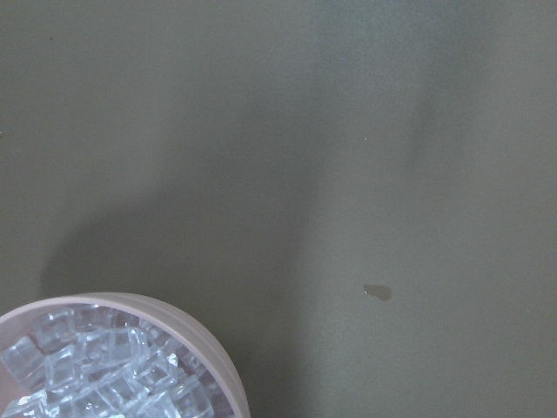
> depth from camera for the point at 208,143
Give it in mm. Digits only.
316
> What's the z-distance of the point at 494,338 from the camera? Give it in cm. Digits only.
30.5
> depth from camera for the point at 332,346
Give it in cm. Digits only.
31.8
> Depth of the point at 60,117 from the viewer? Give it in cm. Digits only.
32.6
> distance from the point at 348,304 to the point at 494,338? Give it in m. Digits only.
0.113
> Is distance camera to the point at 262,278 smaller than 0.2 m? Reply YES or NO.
NO
